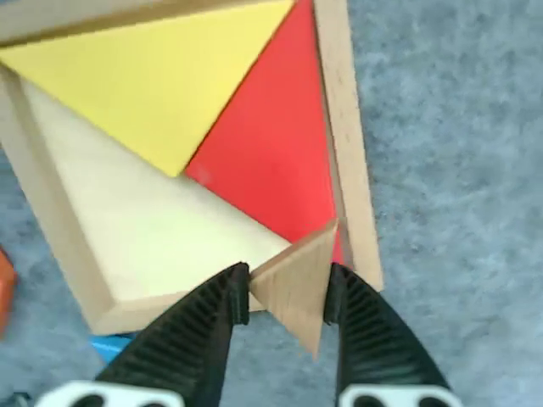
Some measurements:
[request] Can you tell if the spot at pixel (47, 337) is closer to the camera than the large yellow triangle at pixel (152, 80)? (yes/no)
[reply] no
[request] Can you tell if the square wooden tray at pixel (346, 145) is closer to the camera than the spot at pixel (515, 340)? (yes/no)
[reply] yes
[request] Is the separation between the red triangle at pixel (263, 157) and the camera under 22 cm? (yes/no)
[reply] yes
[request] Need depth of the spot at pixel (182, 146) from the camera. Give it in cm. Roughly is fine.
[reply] 13 cm
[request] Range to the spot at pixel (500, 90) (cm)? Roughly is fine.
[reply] 12 cm
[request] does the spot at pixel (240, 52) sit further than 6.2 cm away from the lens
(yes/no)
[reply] yes
